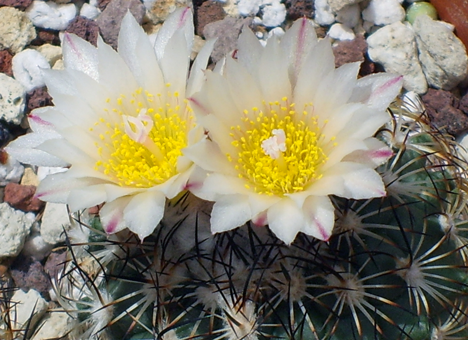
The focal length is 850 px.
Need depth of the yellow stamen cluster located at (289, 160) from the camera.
0.117 meters.
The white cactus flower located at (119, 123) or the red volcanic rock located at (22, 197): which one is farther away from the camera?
The more distant is the red volcanic rock.
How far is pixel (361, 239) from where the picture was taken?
Estimated at 0.118 meters.
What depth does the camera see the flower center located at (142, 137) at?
Roughly 0.114 meters.
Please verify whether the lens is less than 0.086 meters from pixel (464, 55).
Nope.
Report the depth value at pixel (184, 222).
Roughly 0.118 meters.
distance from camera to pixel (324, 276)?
0.116 meters, roughly.
